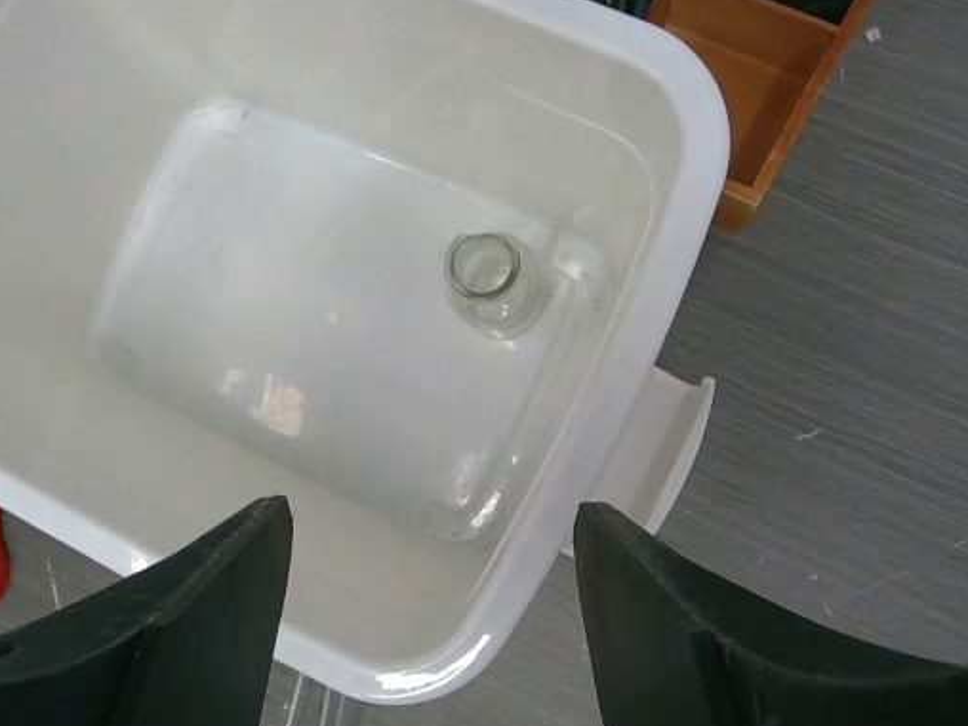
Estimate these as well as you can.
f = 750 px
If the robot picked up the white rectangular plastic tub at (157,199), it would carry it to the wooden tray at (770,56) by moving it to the right in the frame.
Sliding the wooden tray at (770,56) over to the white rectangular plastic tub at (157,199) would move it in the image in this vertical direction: down.
